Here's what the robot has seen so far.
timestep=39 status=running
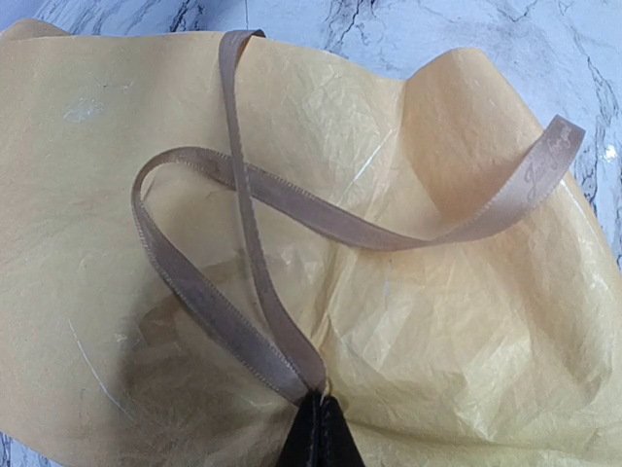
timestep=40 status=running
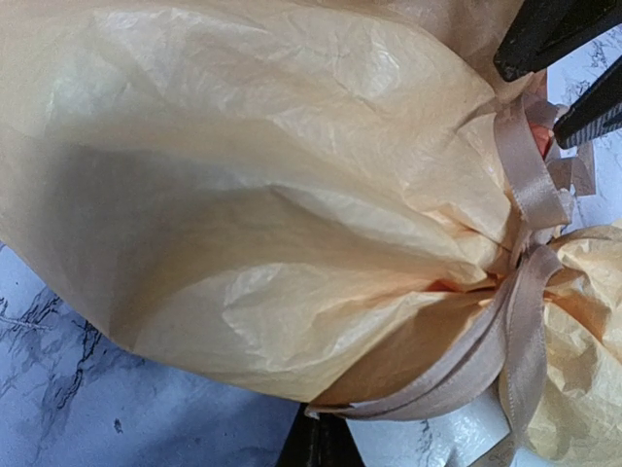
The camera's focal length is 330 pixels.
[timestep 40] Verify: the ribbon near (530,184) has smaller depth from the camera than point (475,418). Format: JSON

{"result": true}

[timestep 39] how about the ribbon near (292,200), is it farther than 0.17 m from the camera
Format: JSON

{"result": false}

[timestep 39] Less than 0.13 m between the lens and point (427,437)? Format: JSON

{"result": true}

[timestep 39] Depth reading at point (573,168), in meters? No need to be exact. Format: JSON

{"result_m": 0.09}

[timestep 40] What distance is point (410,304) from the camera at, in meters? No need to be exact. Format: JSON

{"result_m": 0.08}

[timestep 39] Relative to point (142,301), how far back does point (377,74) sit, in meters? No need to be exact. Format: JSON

{"result_m": 0.02}

